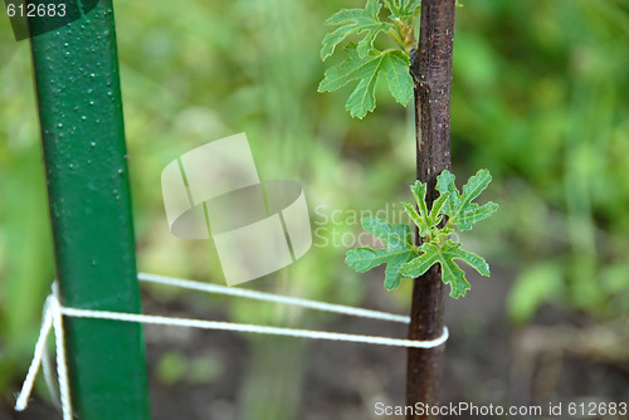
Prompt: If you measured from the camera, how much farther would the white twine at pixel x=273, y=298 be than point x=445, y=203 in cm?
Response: by 8.7 centimetres

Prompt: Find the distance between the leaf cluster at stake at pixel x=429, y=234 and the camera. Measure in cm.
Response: Roughly 35.8 centimetres.

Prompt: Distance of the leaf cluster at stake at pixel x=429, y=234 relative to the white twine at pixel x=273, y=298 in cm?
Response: They're about 10.7 centimetres apart.

